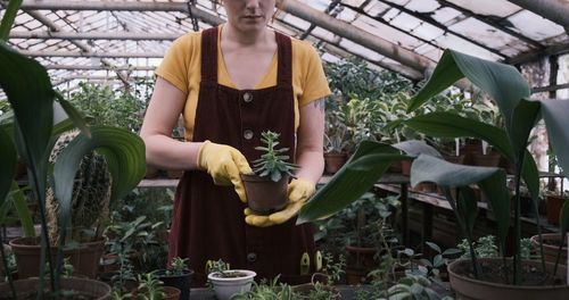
> Depth of the yellow gardening glove at <291, 208> from the viewer? Give it in feet.
7.7
> What's the z-distance of the yellow t-shirt from the camera? Give it in feet.
8.4
> how far away is the clay pot at <265, 193> from the camera in this shot
Give it in feet.
7.3
> is the surface at <105, 136> more distant from the lens than the surface at <231, 93>
no
> Looking at this photo, is the surface at <479, 75> or the surface at <310, 157> farther from where the picture was taken?
surface at <310, 157>
> I'm checking: the overall bib further than 3.5 ft from the camera?
yes
